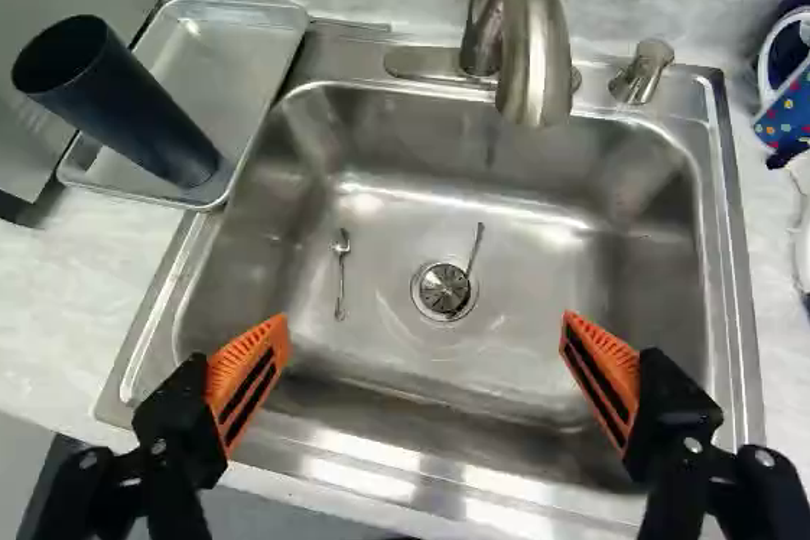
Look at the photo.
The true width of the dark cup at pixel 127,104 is 7.6 cm.
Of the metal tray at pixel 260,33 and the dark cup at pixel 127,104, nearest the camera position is the dark cup.
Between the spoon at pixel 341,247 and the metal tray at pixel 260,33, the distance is 34.3 cm.
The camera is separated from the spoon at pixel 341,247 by 59.3 cm.
